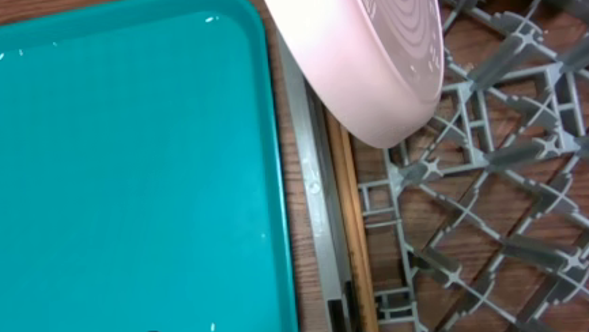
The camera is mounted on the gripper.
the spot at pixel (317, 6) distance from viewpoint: 14.1 cm
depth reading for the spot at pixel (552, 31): 30.5 cm
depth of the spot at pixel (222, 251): 31.6 cm
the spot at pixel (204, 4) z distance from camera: 32.7 cm
